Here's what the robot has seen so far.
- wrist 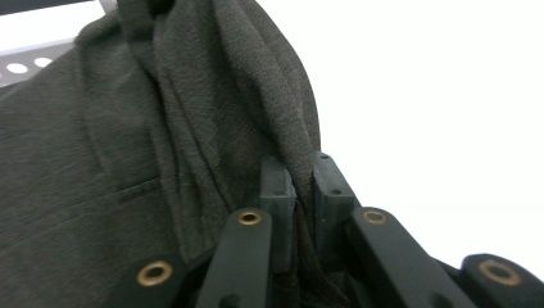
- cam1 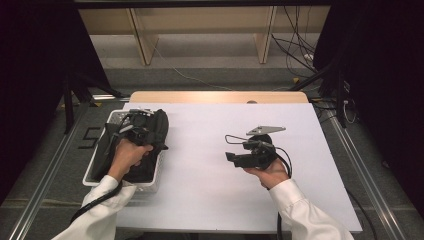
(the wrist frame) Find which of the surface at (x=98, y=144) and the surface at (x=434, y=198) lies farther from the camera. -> the surface at (x=434, y=198)
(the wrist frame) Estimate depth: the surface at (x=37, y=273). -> 0.107m
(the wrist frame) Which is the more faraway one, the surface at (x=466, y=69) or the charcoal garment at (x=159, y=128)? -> the surface at (x=466, y=69)
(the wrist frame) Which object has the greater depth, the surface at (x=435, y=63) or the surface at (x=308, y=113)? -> the surface at (x=435, y=63)
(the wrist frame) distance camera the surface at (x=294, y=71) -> 0.119m
